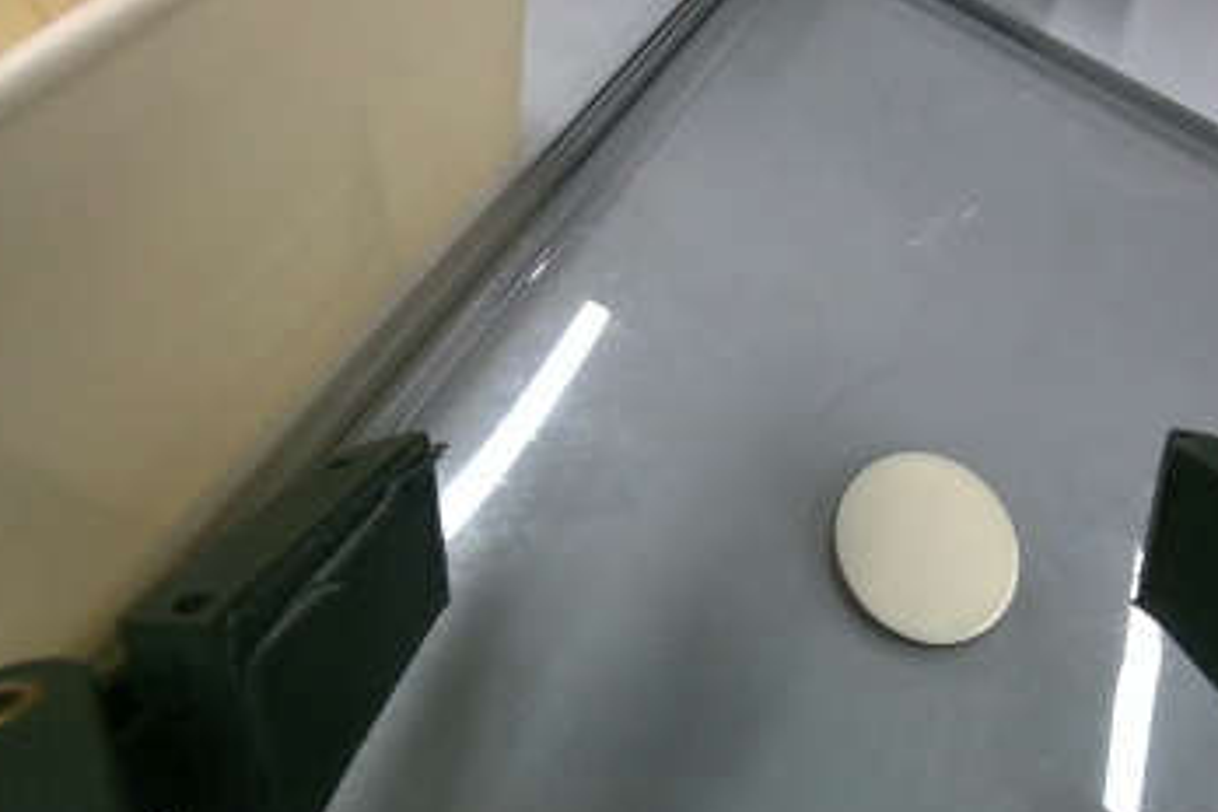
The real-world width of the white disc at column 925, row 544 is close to 0.036 metres.
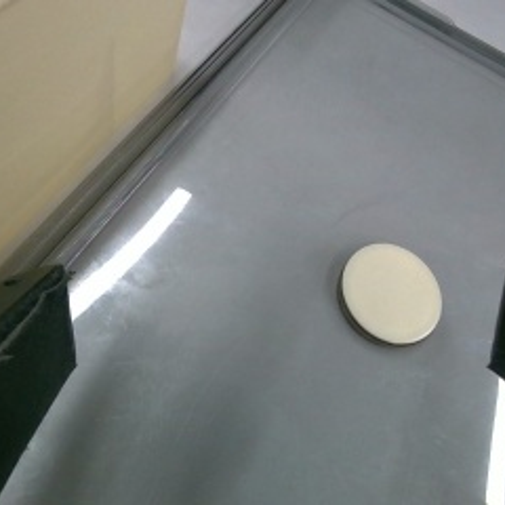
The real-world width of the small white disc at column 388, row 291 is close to 0.035 metres.
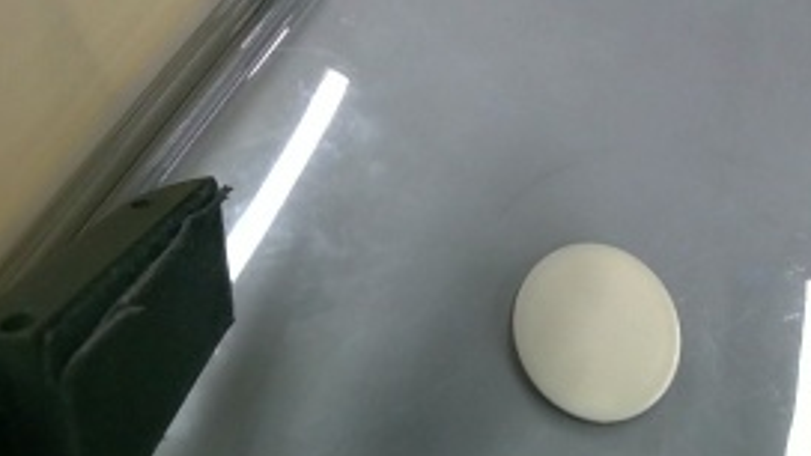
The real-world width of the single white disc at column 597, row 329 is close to 0.035 metres.
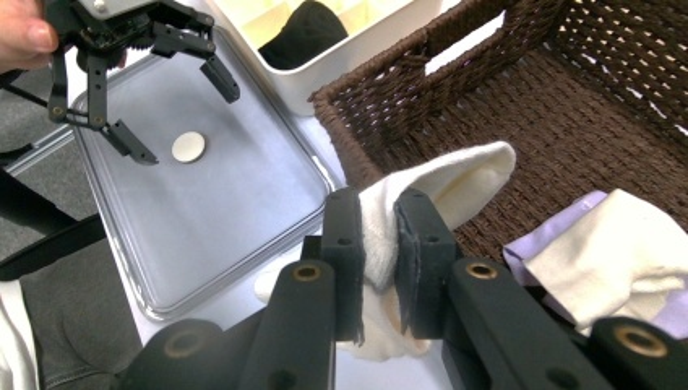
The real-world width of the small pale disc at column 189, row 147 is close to 0.036 metres.
